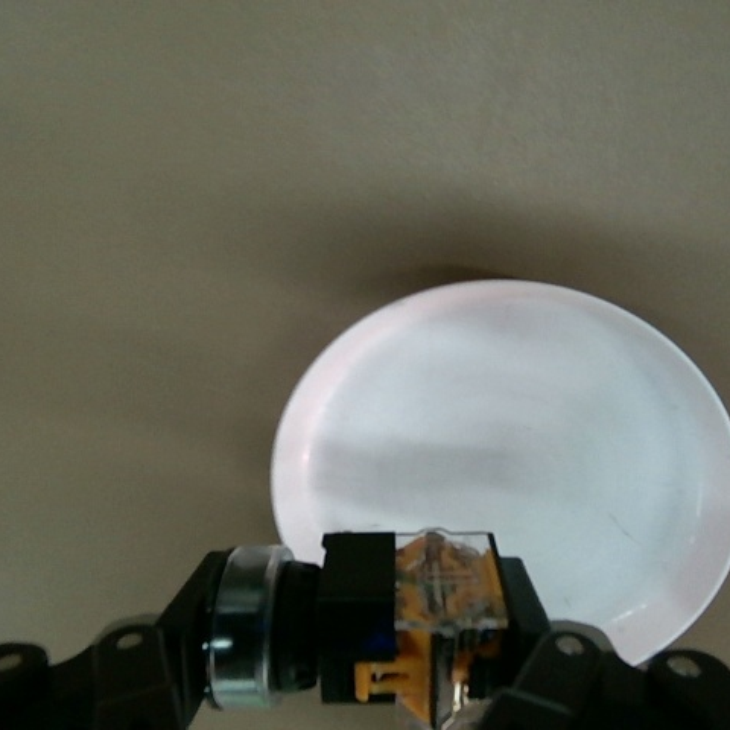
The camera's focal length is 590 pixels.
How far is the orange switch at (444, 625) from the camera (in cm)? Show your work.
Actual size ≈ 2.2 cm
Opposite edges: (395, 610), (501, 644)
Apparent size = √((501 - 395)² + (644 - 610)²) = 111 px
Depth = focal length × actual size / apparent size = 590 × 2.2 / 111 = 11.7 cm
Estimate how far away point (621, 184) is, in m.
0.210
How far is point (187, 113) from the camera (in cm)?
22.5
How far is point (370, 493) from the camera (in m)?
0.260
